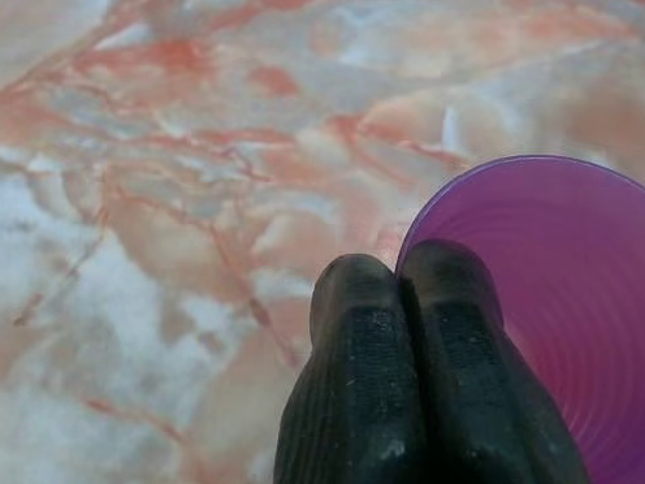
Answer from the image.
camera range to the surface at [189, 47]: 0.287 m
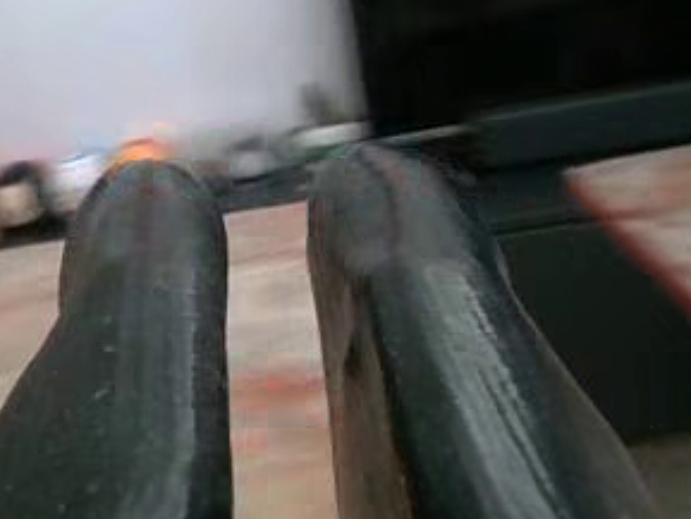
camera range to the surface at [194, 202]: 0.095 m
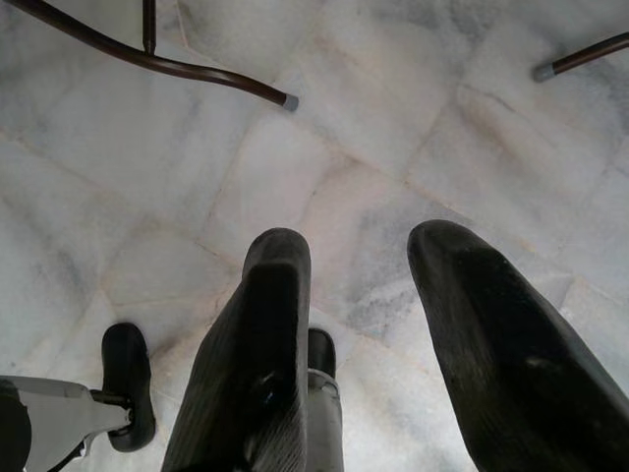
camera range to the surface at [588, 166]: 0.662 m
